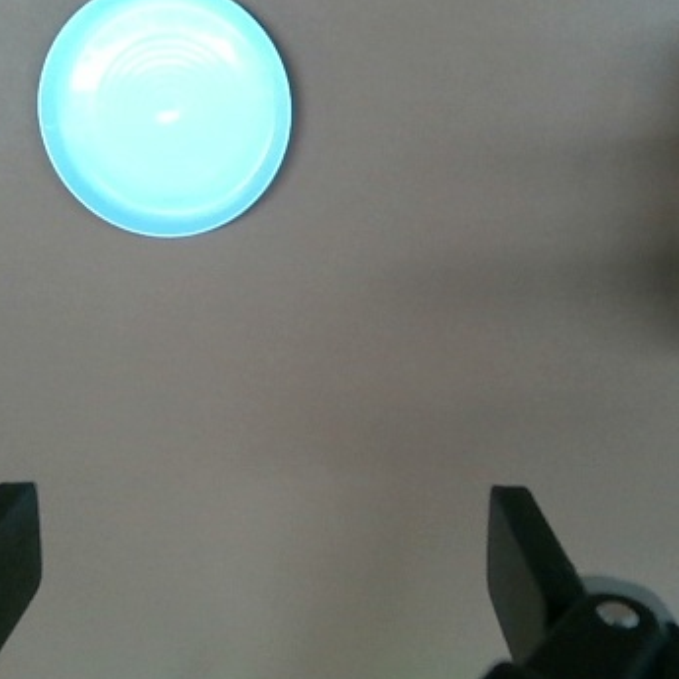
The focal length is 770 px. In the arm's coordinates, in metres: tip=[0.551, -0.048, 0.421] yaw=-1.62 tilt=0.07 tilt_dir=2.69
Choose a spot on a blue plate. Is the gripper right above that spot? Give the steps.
Blue plate: at (166, 107)
Where the gripper would land: (314, 234)
Error right in the image ≈ -0.108 m
Error up in the image ≈ 0.099 m
Image right, in the arm's axes = (cos(yaw), sin(yaw)) = (cos(-1.62), sin(-1.62)) = (-0.049, -0.999)
Image up, in the arm's axes = (-sin(yaw), cos(yaw)) = (0.999, -0.049)
Move = error right * image right + error up * image up = -0.108 * (-0.049, -0.999) + 0.099 * (0.999, -0.049) = (0.104, 0.103) m
New position = tip + move = (0.551, -0.048) + (0.104, 0.103) = (0.655, 0.055) m
Length of the move = sqrt(0.104^2 + 0.103^2) = 0.146 m
Lined up (within 0.02 m)? 0.146 >= 0.02, so no
